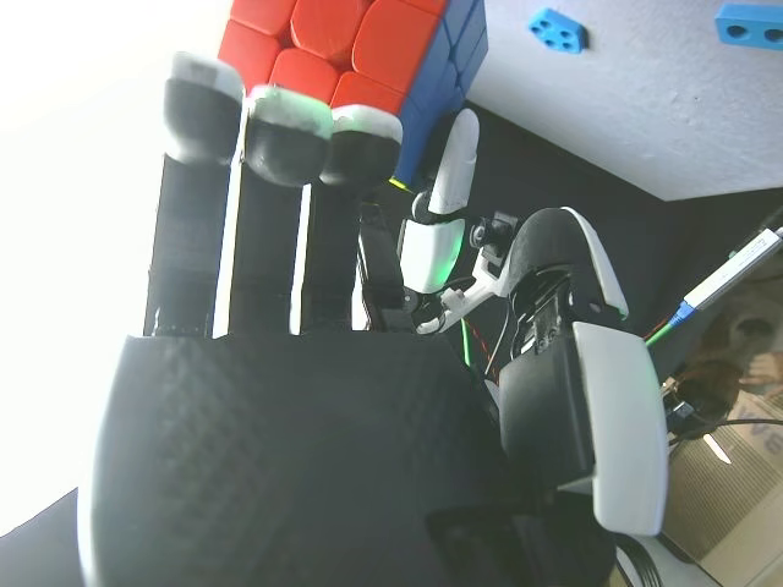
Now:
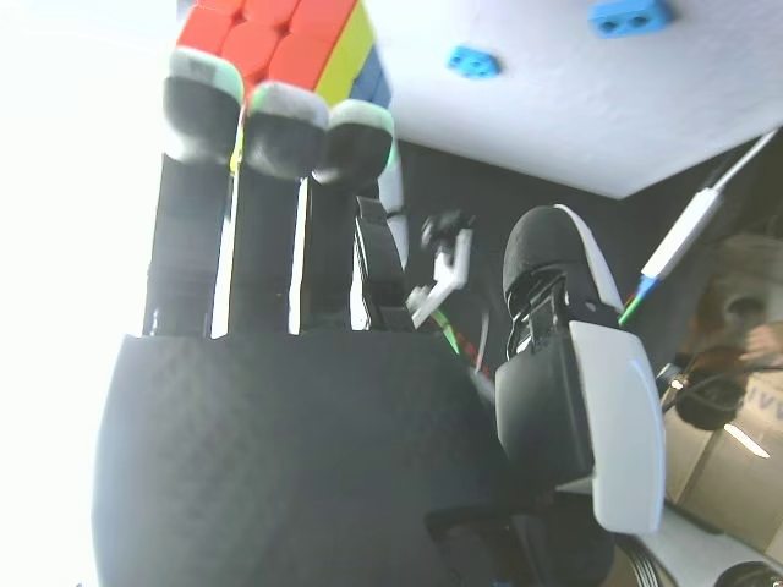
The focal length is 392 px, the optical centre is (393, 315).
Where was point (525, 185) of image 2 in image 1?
[572, 167]
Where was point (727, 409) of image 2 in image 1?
[709, 421]
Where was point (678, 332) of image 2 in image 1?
[686, 344]
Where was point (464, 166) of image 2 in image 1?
[512, 134]
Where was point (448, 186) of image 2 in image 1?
[491, 152]
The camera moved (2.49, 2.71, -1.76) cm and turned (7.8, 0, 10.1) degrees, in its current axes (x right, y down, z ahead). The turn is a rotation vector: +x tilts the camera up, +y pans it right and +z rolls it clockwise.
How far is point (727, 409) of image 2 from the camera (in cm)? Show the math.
Match in image 1: (709, 421)
Lens distortion: too large to triangulate
Depth by eye ≈ 125.1 cm
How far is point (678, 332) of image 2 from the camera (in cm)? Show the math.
Match in image 1: (686, 344)
Lens distortion: too large to triangulate
Depth by eye ≈ 85.3 cm
